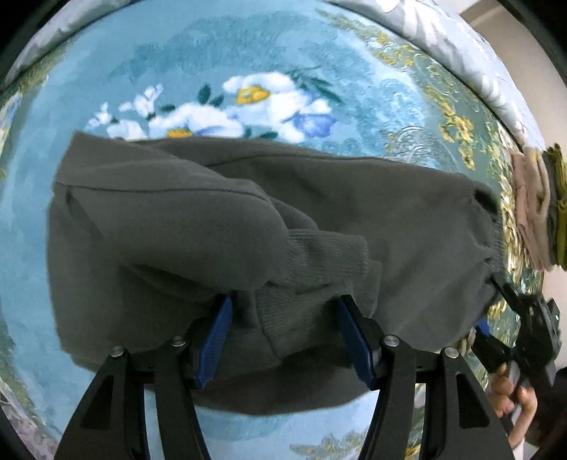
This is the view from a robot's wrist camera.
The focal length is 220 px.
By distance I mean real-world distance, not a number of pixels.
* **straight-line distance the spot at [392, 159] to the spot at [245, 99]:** 17cm.
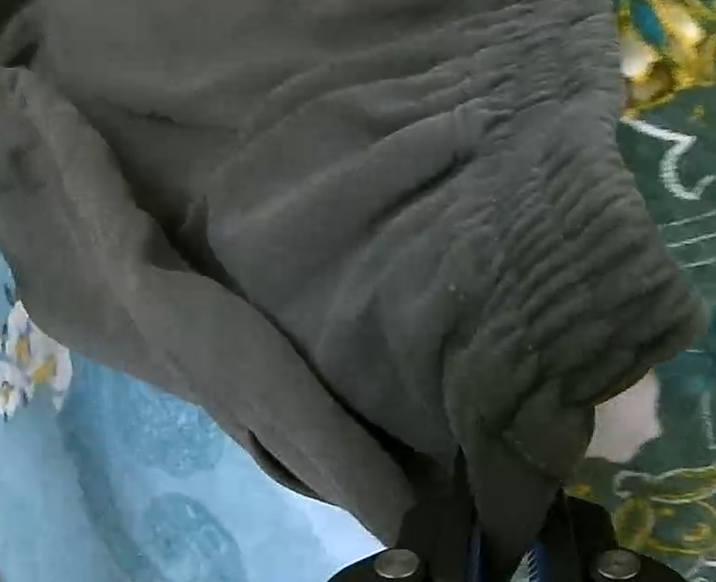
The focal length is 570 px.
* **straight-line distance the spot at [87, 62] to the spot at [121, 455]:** 26cm.
